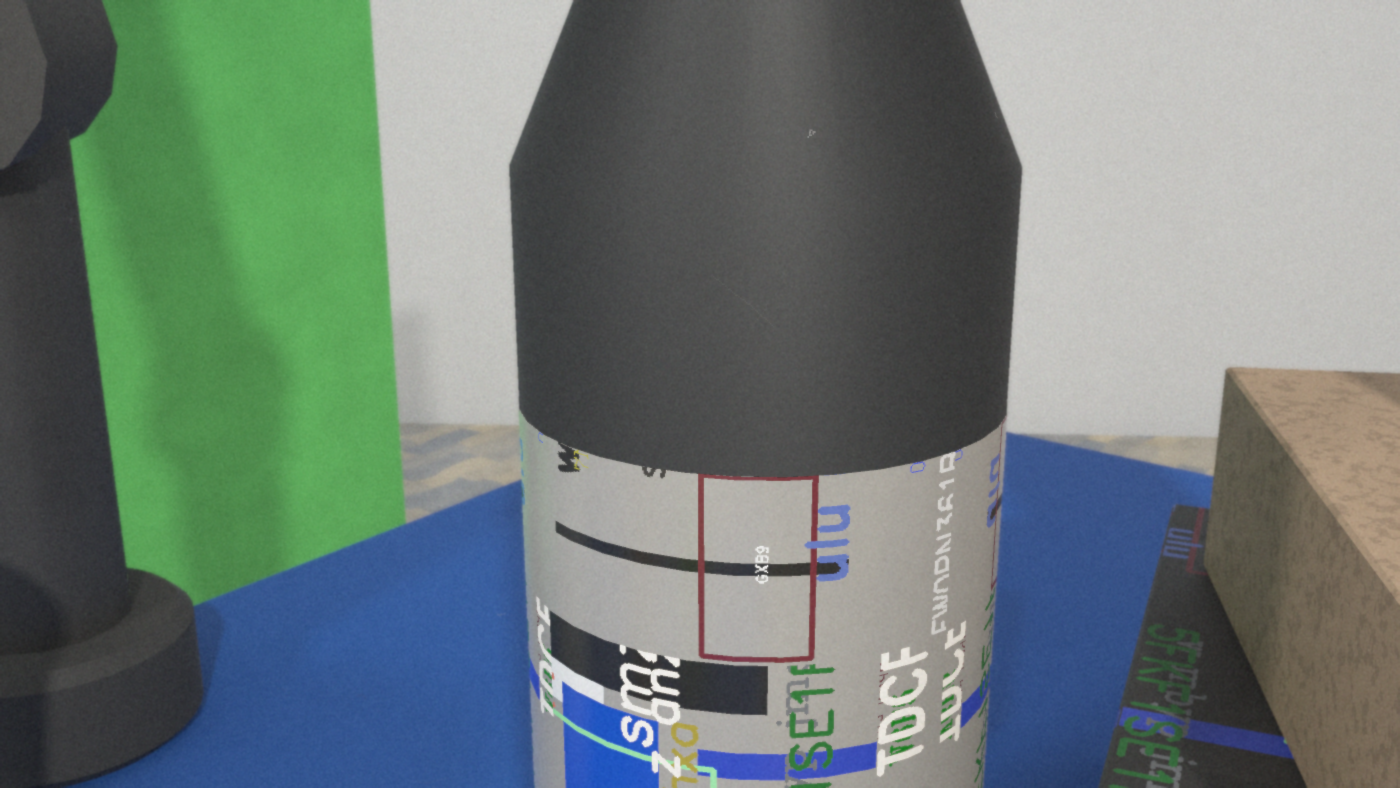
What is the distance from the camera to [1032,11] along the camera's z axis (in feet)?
8.556

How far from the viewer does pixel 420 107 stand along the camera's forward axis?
107.44 inches

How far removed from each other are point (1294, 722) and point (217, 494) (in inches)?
29.33

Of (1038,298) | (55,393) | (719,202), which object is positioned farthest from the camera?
(1038,298)

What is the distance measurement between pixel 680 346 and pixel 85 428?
258 mm

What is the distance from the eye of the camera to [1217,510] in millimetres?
322

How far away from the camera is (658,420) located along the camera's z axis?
0.612 ft

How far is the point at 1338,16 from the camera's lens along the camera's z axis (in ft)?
8.457

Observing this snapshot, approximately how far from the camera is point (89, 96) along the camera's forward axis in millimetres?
375

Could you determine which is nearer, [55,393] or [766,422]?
[766,422]

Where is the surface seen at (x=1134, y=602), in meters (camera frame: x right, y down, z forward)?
(0.152, 0.073, 0.493)

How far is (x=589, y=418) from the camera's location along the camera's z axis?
0.193 metres

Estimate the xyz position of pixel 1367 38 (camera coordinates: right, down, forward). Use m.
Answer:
(1.225, -0.652, 2.586)

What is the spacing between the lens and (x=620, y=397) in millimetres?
188

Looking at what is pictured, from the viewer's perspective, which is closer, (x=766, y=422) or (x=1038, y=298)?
(x=766, y=422)

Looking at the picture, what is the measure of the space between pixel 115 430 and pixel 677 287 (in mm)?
719

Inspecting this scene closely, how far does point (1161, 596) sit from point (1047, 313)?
8.298 ft

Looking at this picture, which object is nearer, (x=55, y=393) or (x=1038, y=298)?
(x=55, y=393)

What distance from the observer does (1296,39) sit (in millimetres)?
2594

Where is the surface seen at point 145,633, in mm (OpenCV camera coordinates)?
(-155, 67, 395)

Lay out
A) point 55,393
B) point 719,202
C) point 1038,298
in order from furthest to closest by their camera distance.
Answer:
point 1038,298, point 55,393, point 719,202

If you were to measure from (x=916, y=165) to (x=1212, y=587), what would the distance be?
7.28 inches

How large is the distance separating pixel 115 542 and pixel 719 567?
26.8 centimetres
